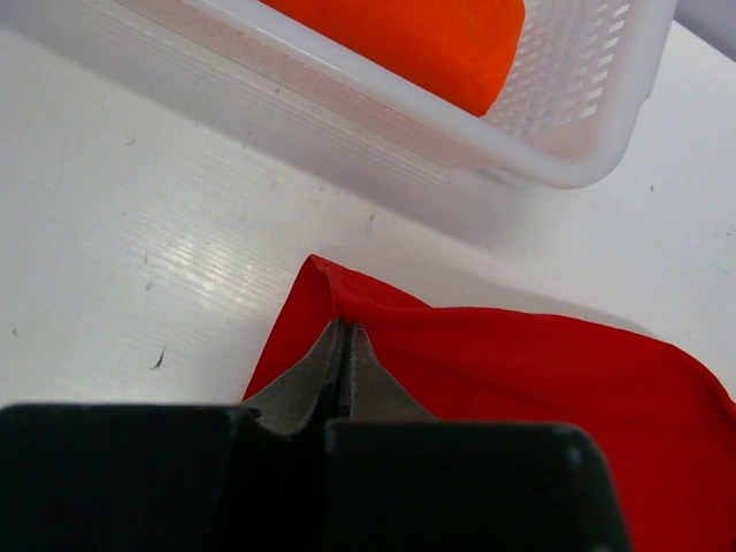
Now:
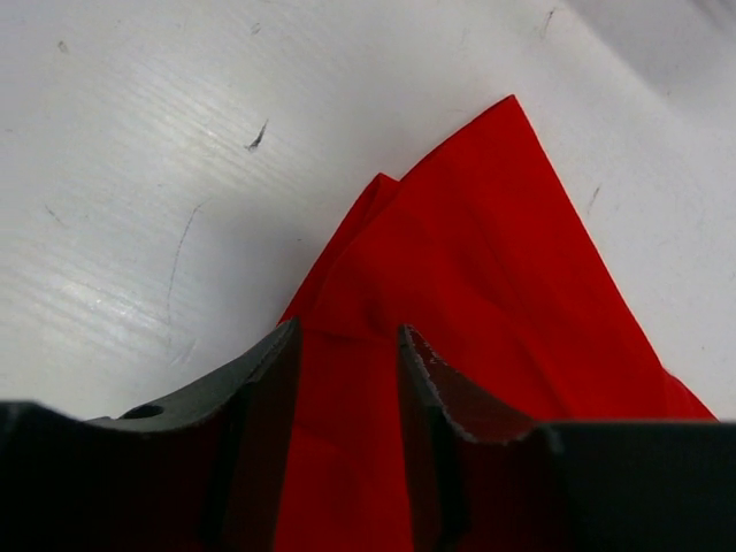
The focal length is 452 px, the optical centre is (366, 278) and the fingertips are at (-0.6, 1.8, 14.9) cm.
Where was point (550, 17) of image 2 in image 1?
[372, 220]
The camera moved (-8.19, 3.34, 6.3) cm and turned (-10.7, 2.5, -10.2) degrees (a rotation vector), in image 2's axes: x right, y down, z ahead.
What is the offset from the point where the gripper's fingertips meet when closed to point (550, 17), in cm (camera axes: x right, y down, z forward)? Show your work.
In image 1: (372, 220)
Lens distortion: small
Without the rotation = (372, 220) rotated by (10.7, -2.5, 10.2) degrees = (370, 132)
Disparity in x = 370 - 550 = -180 px
Pixels from centre = 370 - 366 = 4 px
Depth = (focal length * move right - pixels from centre * move ahead) / disparity = (452 * (-8.19) - 4 * 6.3) / (-180) = (-3701.88 - 25.2) / (-180) = -3727.08 / (-180) = 20.7 cm
Right of the camera ~ 8.6 cm
Down from the camera ~ -12.1 cm
Offset = (right, down, depth) - fingertips = (8.6, -12.1, 20.7) - (-0.6, 1.8, 14.9) = (9.2, -13.9, 5.8) cm
Between the fingers? no
